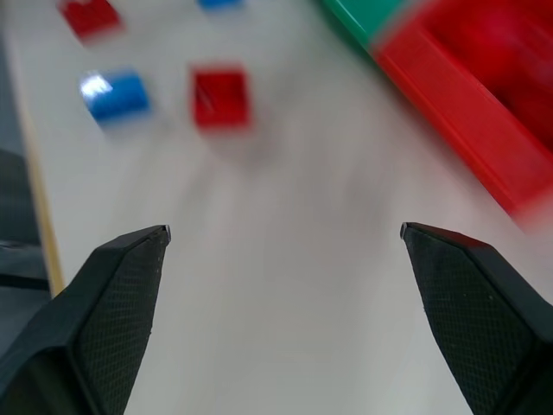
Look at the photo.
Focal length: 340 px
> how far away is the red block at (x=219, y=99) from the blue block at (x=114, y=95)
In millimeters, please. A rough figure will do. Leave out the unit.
60
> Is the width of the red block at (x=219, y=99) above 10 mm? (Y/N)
Y
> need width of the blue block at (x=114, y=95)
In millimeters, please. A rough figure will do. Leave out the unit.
34
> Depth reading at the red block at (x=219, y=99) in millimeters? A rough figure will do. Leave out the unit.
199
